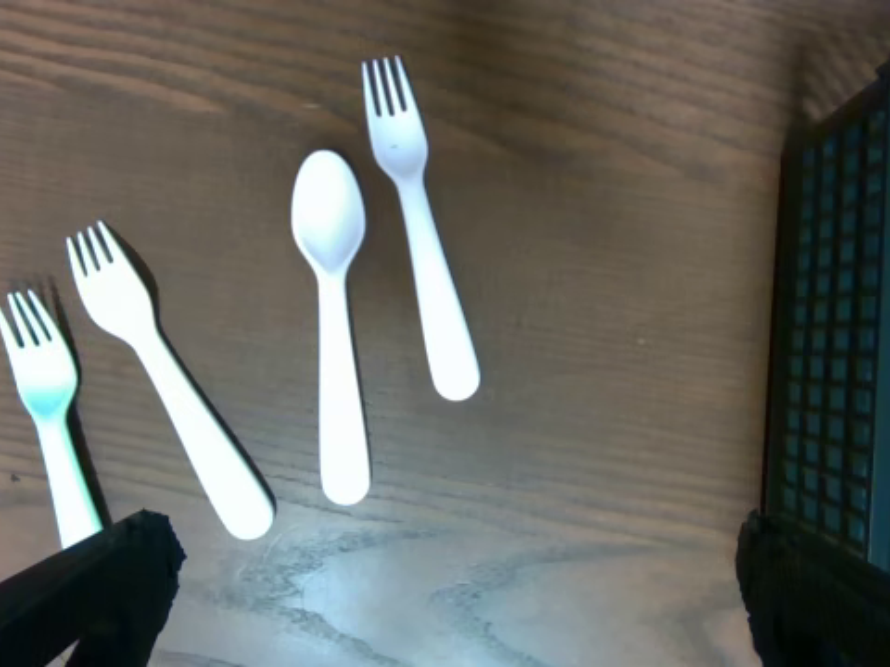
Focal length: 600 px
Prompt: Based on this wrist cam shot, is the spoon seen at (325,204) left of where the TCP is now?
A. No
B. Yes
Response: B

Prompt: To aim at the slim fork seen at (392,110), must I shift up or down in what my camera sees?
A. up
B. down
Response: A

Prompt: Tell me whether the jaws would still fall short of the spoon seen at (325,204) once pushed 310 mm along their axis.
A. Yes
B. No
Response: B

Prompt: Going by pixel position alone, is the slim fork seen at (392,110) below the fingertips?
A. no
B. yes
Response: A

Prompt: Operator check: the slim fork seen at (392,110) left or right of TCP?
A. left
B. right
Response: A

